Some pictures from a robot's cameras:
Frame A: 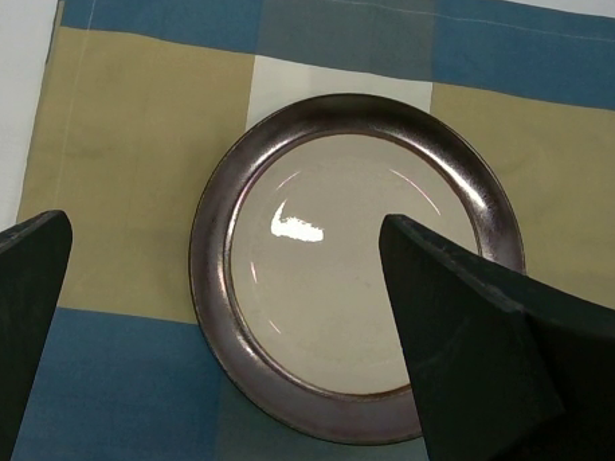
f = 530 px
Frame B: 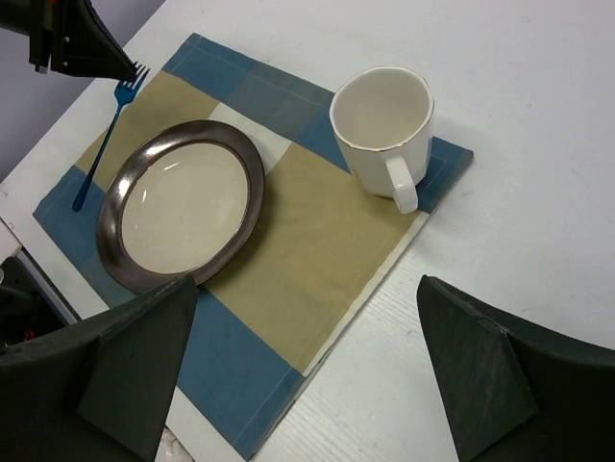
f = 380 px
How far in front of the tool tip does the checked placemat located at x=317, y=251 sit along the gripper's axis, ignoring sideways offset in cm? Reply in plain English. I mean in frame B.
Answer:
Something like 15.8 cm.
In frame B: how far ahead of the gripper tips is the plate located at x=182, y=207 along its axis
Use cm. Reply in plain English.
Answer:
23.6 cm from the fingertips.
